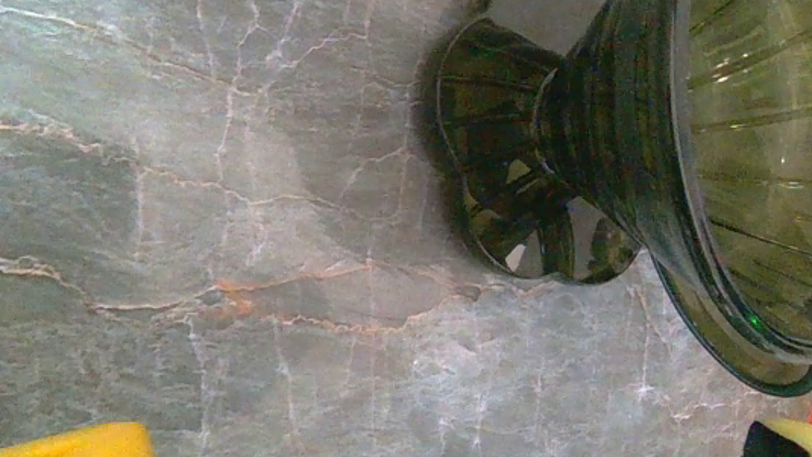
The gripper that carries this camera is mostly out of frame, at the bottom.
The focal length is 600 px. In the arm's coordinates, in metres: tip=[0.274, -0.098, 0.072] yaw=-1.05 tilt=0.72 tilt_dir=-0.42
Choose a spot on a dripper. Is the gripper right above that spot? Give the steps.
Dripper: at (786, 123)
Where the gripper would land: (299, 365)
Gap right in the picture ≈ 0.114 m
Gap up in the picture ≈ 0.058 m
Picture right, in the arm's axes = (cos(yaw), sin(yaw)) = (cos(-1.05), sin(-1.05)) = (0.498, -0.867)
Picture up, in the arm's axes = (-sin(yaw), cos(yaw)) = (0.867, 0.498)
Move = gap right · picture right + gap up · picture up = 0.114 · (0.498, -0.867) + 0.058 · (0.867, 0.498) = (0.107, -0.070) m
New position = tip + move = (0.274, -0.098) + (0.107, -0.070) = (0.381, -0.168) m
Distance to move = √(0.107² + (-0.070)²) = 0.128 m
Lined up (within 0.02 m)? 0.128 ≥ 0.02, so no
